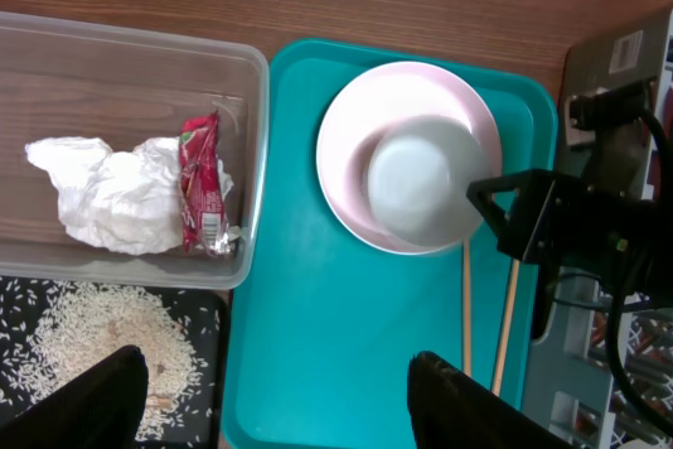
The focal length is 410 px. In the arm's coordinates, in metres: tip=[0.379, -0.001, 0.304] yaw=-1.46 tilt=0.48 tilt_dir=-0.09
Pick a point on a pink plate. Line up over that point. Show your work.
Pink plate: pixel (406, 90)
Going straight down, the gripper lands at: (247, 269)
Error right in the image ≈ 0.157 m
Error up in the image ≈ 0.170 m
Image right, in the arm's axes = (cos(yaw), sin(yaw)) = (cos(-1.46), sin(-1.46)) = (0.111, -0.994)
Image up, in the arm's axes = (-sin(yaw), cos(yaw)) = (0.994, 0.111)
Move = error right × image right + error up × image up = 0.157 × (0.111, -0.994) + 0.170 × (0.994, 0.111) = (0.186, -0.137) m
Goal = tip + move = (0.379, -0.001) + (0.186, -0.137) = (0.565, -0.138) m
Length of the move = √(0.186² + (-0.137)²) = 0.231 m
Lined up already (within 0.02 m)? 0.231 ≥ 0.02, so no
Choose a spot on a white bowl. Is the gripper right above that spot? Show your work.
White bowl: pixel (431, 158)
Going straight down, the gripper lands at: (247, 269)
Error right in the image ≈ 0.188 m
Error up in the image ≈ 0.104 m
Image right, in the arm's axes = (cos(yaw), sin(yaw)) = (cos(-1.46), sin(-1.46)) = (0.111, -0.994)
Image up, in the arm's axes = (-sin(yaw), cos(yaw)) = (0.994, 0.111)
Move = error right × image right + error up × image up = 0.188 × (0.111, -0.994) + 0.104 × (0.994, 0.111) = (0.124, -0.175) m
Goal = tip + move = (0.379, -0.001) + (0.124, -0.175) = (0.503, -0.176) m
Length of the move = √(0.124² + (-0.175)²) = 0.214 m
Lined up (within 0.02 m)? 0.214 ≥ 0.02, so no
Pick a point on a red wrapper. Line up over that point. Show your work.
Red wrapper: pixel (204, 220)
Going straight down, the gripper lands at: (247, 269)
Error right in the image ≈ -0.037 m
Error up in the image ≈ 0.037 m
Image right, in the arm's axes = (cos(yaw), sin(yaw)) = (cos(-1.46), sin(-1.46)) = (0.111, -0.994)
Image up, in the arm's axes = (-sin(yaw), cos(yaw)) = (0.994, 0.111)
Move = error right × image right + error up × image up = -0.037 × (0.111, -0.994) + 0.037 × (0.994, 0.111) = (0.033, 0.041) m
Goal = tip + move = (0.379, -0.001) + (0.033, 0.041) = (0.412, 0.040) m
Length of the move = √(0.033² + 0.041²) = 0.053 m
Lined up already (within 0.02 m)? 0.053 ≥ 0.02, so no
